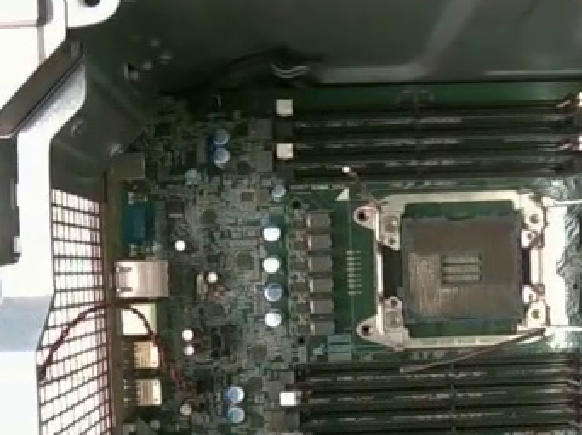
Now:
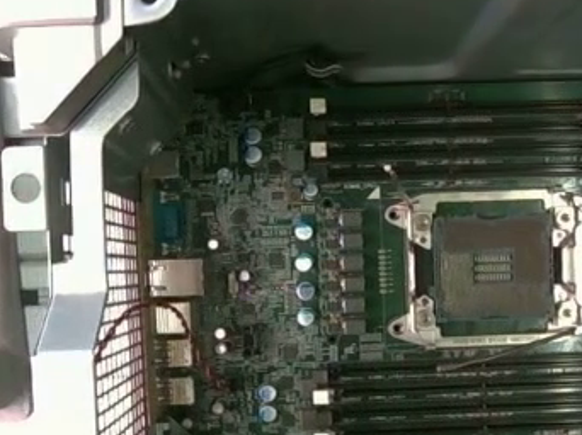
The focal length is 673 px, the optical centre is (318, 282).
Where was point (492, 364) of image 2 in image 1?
[461, 365]
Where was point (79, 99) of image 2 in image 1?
[25, 101]
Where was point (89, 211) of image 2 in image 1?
[35, 213]
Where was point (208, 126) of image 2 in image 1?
[176, 127]
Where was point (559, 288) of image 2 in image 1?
[528, 289]
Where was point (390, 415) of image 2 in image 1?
[359, 416]
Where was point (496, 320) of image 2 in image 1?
[465, 321]
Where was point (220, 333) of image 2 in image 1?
[188, 335]
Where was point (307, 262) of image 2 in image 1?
[275, 263]
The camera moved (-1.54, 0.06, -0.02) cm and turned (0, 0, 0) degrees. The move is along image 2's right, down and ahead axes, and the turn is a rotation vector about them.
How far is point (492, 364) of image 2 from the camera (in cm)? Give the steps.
In image 1: (461, 365)
Lens distortion: small
Without the rotation = (461, 365) rotated by (0, 0, 0) degrees = (461, 365)
Disparity in x = 461 − 492 = -31 px
Pixels from centre = 461 − 318 = 143 px
Depth = (focal length × move right − pixels from centre × move ahead) / disparity = (673 × (-1.54) − 143 × (-0.02)) / (-31) = (-1036.42 − (-2.86)) / (-31) = -1033.56 / (-31) = 33.3 cm
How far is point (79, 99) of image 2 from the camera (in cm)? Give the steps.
In image 1: (25, 101)
Lens distortion: small
Without the rotation = (25, 101) rotated by (0, 0, 0) degrees = (25, 101)
Disparity in x = 25 − 79 = -54 px
Pixels from centre = 25 − 318 = -293 px
Depth = (focal length × move right − pixels from centre × move ahead) / disparity = (673 × (-1.54) − (-293) × (-0.02)) / (-54) = (-1036.42 − 5.86) / (-54) = -1042.28 / (-54) = 19.3 cm
